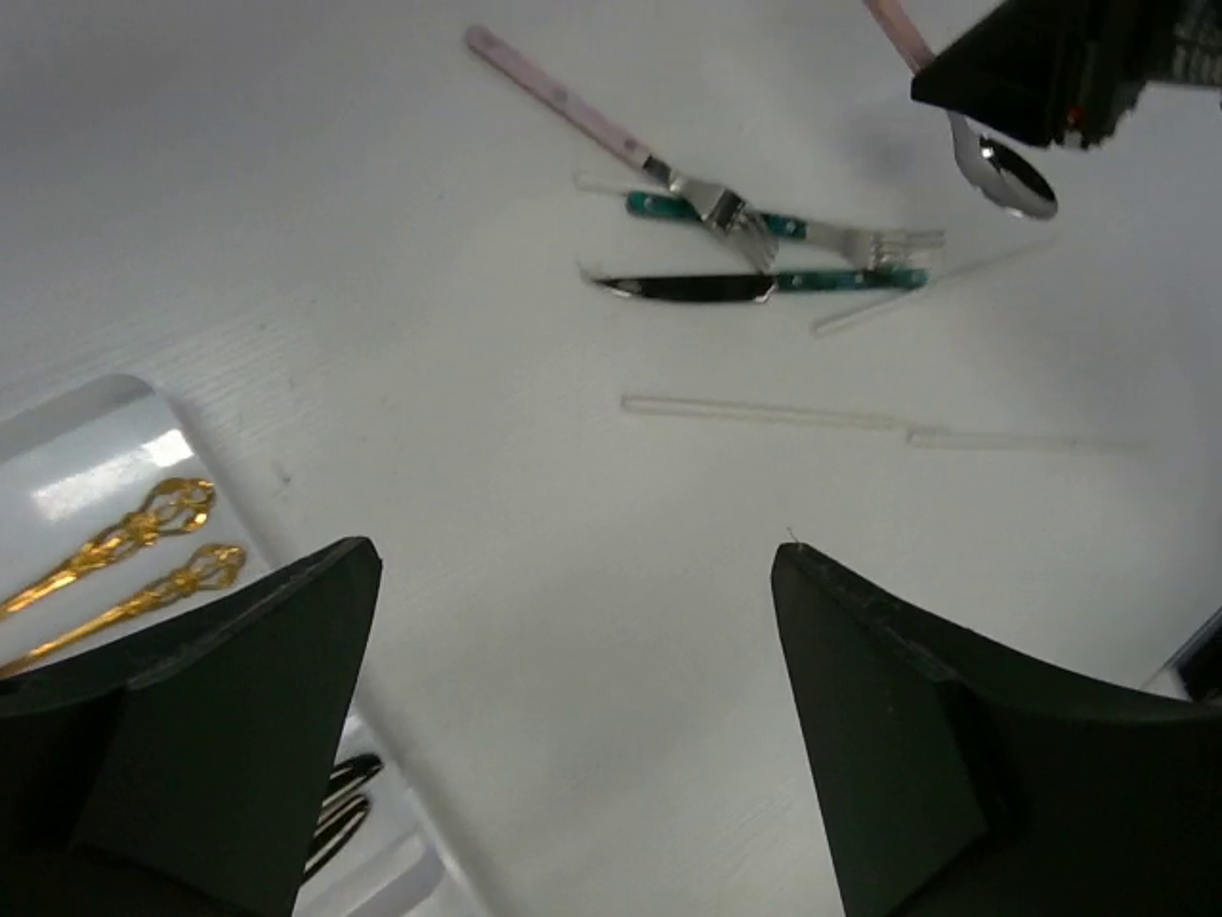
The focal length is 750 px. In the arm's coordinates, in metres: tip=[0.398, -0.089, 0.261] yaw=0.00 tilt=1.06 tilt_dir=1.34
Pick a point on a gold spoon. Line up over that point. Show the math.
Gold spoon: at (176, 507)
Going straight down, the gripper lands at: (413, 561)
Offset right in the picture: about -0.106 m
Offset up in the picture: about 0.023 m
Picture right, in the arm's axes = (cos(yaw), sin(yaw)) = (cos(0.00), sin(0.00)) = (1.000, 0.000)
Picture up, in the arm's axes = (-sin(yaw), cos(yaw)) = (0.000, 1.000)
Move = offset right * picture right + offset up * picture up = -0.106 * (1.000, 0.000) + 0.023 * (0.000, 1.000) = (-0.106, 0.023) m
Target = tip + move = (0.398, -0.089) + (-0.106, 0.023) = (0.292, -0.066) m
Distance to move = sqrt((-0.106)^2 + 0.023^2) = 0.108 m
Already lined up (within 0.02 m)? 0.108 >= 0.02, so no
